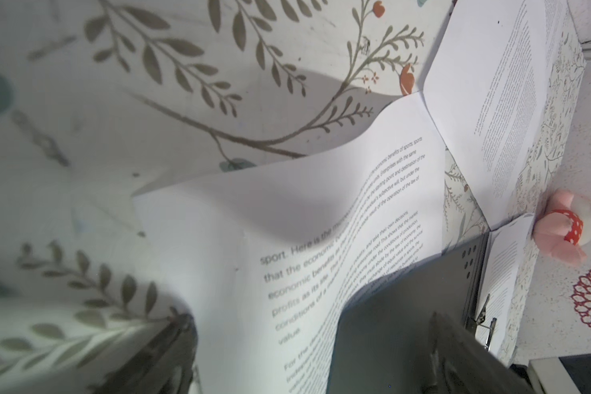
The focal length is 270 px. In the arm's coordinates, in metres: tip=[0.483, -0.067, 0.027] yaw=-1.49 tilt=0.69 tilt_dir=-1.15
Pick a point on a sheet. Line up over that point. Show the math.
Sheet: at (271, 240)
Where the gripper would land: (270, 284)
Offset right in the image ≈ 0.001 m
Offset up in the image ≈ 0.020 m
Image right, in the arm's axes = (cos(yaw), sin(yaw)) = (cos(-1.49), sin(-1.49)) = (0.081, -0.997)
Image up, in the arm's axes = (-sin(yaw), cos(yaw)) = (0.997, 0.081)
Move = offset right × image right + offset up × image up = 0.001 × (0.081, -0.997) + 0.020 × (0.997, 0.081) = (0.020, 0.001) m
New position = tip + move = (0.483, -0.067) + (0.020, 0.001) = (0.503, -0.066) m
Distance to move = √(0.020² + 0.001²) = 0.02002 m
Lined up to begin with (within 0.02 m)? 0.02002 ≥ 0.02, so no
